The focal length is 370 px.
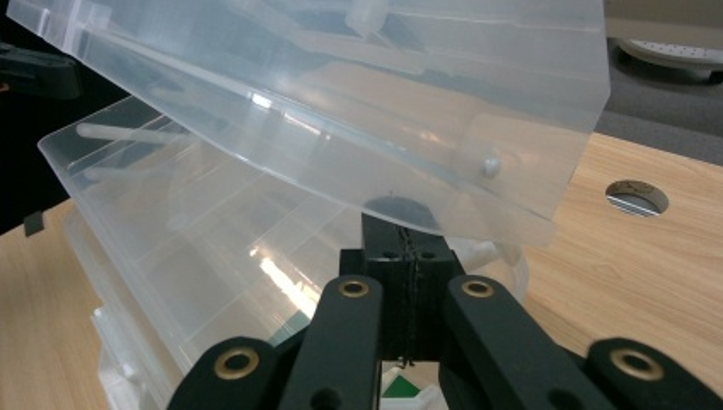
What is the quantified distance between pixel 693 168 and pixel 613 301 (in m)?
0.191

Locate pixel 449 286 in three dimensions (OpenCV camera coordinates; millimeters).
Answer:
(18, 16, 75)

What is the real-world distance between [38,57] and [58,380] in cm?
25.5

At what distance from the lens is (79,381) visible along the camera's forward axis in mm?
302

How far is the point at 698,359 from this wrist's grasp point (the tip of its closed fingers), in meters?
0.267

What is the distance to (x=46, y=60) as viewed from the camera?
0.825 feet

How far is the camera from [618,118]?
1.340 metres

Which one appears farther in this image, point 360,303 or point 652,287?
point 652,287

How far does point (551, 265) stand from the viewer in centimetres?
31.0

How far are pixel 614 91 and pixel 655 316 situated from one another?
59.68 inches

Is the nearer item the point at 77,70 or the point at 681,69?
the point at 77,70

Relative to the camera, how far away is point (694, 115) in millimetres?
1273

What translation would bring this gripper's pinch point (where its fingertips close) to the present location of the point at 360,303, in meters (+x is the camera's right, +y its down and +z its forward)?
(-0.009, 0.012, -0.043)

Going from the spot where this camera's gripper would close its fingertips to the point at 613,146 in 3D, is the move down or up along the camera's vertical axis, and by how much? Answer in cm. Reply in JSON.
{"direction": "up", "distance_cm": 7.0}

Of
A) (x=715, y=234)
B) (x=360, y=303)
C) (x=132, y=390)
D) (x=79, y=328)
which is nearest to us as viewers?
(x=360, y=303)

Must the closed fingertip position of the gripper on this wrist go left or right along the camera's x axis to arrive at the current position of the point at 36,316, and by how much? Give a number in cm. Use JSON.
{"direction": "left", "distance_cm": 32.7}

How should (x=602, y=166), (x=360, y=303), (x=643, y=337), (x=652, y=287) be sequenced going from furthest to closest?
(x=602, y=166)
(x=652, y=287)
(x=643, y=337)
(x=360, y=303)

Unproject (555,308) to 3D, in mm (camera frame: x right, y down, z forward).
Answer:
(149, 79, 283)

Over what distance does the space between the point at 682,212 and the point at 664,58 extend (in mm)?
1505

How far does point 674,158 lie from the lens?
37.4 centimetres

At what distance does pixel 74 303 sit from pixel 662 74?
6.418 feet

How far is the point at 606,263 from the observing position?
0.303 metres

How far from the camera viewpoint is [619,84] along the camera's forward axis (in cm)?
147.8

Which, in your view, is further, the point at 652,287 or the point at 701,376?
the point at 652,287

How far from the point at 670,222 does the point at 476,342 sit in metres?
0.360

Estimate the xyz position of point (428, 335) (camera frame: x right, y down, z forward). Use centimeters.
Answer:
(1.5, 2.9, 8.3)

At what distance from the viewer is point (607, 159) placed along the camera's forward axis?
387mm
